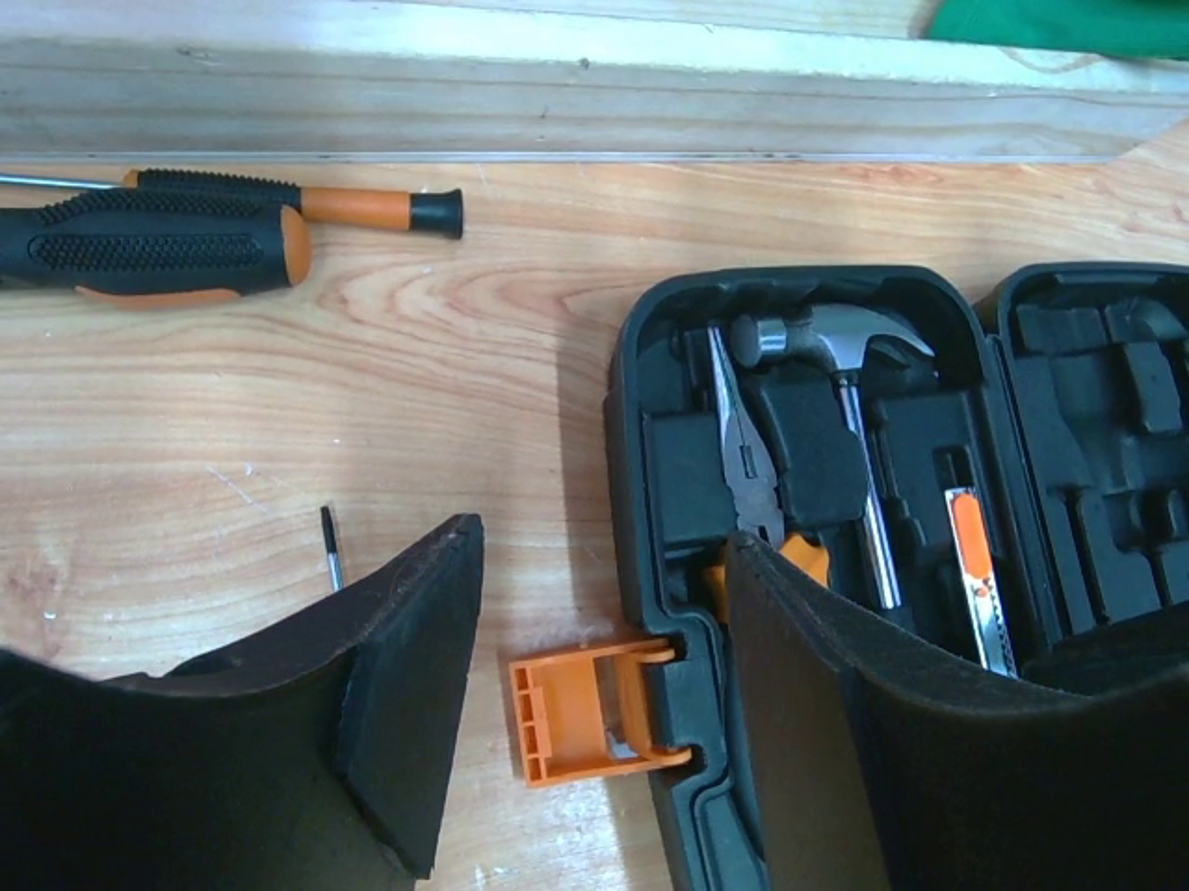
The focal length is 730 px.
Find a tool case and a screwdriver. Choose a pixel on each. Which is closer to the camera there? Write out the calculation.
Tool case: at (1046, 407), depth: about 28.7 cm
Screwdriver: at (138, 249), depth: about 18.3 cm
Comparison: 18.3 < 28.7
Answer: screwdriver
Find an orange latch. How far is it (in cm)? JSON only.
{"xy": [571, 741], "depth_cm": 21.5}
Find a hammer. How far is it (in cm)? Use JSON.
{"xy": [831, 335], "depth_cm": 24.7}
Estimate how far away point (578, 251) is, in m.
0.252
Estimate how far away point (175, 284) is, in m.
0.188
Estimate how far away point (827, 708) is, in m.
0.080
